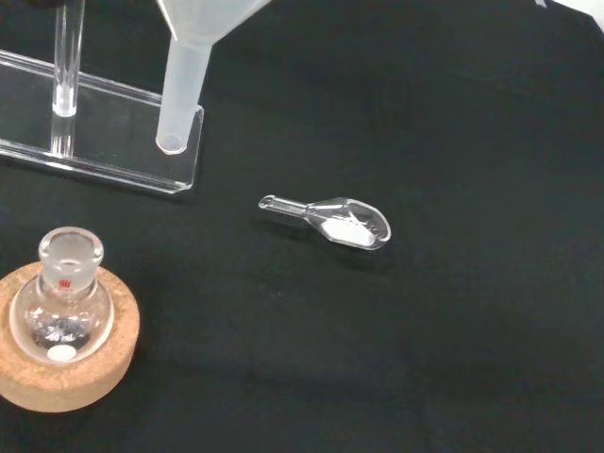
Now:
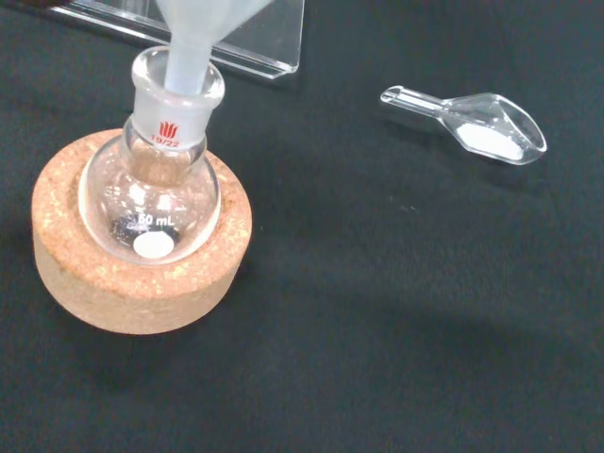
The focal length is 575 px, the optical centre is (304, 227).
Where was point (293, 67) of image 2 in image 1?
[188, 185]
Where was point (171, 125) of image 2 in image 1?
[66, 281]
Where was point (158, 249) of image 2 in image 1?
[65, 355]
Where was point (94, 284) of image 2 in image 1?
[21, 382]
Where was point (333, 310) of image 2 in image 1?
[208, 381]
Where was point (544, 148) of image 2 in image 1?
[387, 237]
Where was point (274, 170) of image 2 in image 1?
[169, 271]
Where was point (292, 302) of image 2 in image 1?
[176, 378]
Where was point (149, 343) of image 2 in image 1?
[64, 418]
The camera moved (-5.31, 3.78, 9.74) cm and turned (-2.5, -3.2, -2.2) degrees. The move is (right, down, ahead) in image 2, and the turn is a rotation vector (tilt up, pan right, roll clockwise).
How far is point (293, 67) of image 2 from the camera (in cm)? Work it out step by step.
Match in image 1: (188, 185)
Lens distortion: small
With the camera's turn undone = (188, 185) rotated by (2.5, 3.2, 2.2) degrees = (223, 156)
Parallax in y = 156 - 67 = 89 px
Pixels from centre = 156 - 227 = -71 px
Depth = (focal length * move down - pixels from centre * move ahead) / parallax = (575 * 3.78 - (-71) * 9.74) / 89 = (2173.5 - (-691.54)) / 89 = 2865.04 / 89 = 32.2 cm
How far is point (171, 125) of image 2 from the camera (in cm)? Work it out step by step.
Match in image 1: (66, 281)
Lens distortion: small
With the camera's turn undone = (66, 281) rotated by (2.5, 3.2, 2.2) degrees = (102, 247)
Parallax in y = 247 - 125 = 122 px
Pixels from centre = 247 - 227 = 20 px
Depth = (focal length * move down - pixels from centre * move ahead) / parallax = (575 * 3.78 - 20 * 9.74) / 122 = (2173.5 - 194.8) / 122 = 1978.7 / 122 = 16.2 cm
